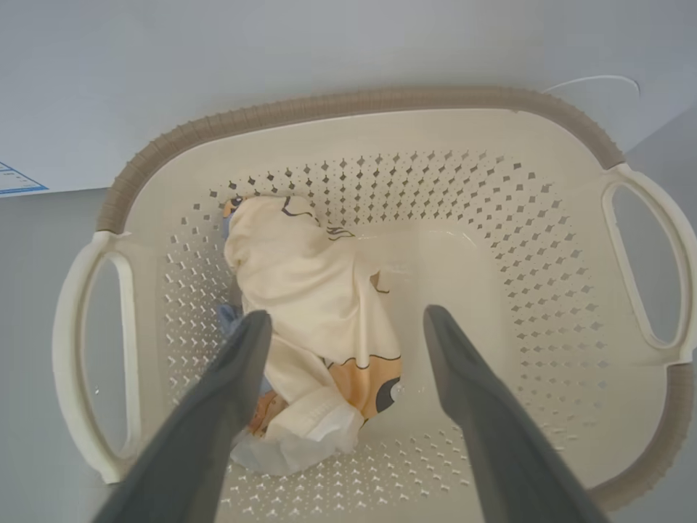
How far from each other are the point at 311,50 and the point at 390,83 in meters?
0.053

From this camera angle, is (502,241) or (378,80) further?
(502,241)

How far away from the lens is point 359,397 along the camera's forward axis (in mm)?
231

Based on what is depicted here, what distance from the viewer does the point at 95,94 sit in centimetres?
19.9

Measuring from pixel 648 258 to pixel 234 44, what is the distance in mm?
398

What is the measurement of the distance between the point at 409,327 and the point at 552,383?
118 millimetres

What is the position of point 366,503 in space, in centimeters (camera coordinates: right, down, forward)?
(1.0, 13.7, 19.2)

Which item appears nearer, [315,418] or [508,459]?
[508,459]

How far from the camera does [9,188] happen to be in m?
0.277

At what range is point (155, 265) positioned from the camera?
0.205 metres

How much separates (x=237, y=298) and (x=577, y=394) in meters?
0.252

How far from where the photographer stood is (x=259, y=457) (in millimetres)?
212

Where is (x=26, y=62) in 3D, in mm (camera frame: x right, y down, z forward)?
(-158, -98, 174)

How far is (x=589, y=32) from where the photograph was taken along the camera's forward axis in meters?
0.193

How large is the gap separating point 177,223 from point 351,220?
14.8 cm

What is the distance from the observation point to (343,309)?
227mm

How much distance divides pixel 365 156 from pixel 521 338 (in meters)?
0.190

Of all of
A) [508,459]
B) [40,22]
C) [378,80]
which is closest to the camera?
[508,459]

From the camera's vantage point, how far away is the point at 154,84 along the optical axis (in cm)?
19.9

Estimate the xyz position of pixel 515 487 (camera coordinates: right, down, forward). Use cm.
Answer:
(2.7, 3.7, 5.5)

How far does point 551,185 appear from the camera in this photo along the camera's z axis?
237 millimetres

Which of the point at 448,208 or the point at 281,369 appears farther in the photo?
the point at 448,208

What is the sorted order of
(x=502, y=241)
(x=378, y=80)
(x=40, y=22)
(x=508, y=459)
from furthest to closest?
(x=502, y=241)
(x=378, y=80)
(x=40, y=22)
(x=508, y=459)
